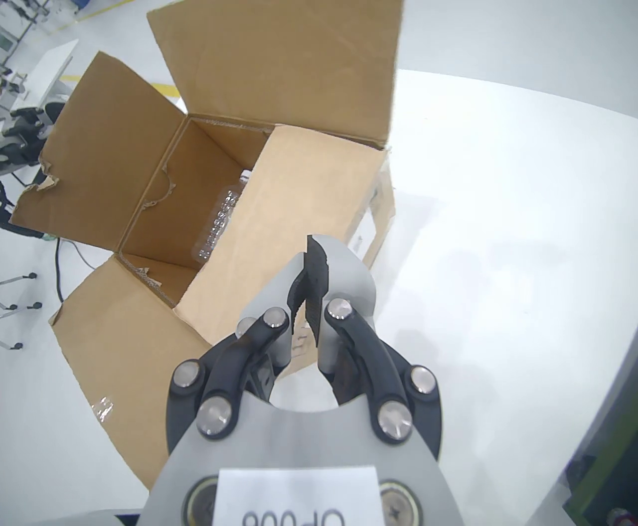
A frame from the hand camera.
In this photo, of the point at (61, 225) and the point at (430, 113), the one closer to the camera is the point at (61, 225).
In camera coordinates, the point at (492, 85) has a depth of 0.331 m.
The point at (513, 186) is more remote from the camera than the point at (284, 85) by 0.074 m.
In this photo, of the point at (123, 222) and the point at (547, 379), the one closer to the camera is the point at (547, 379).
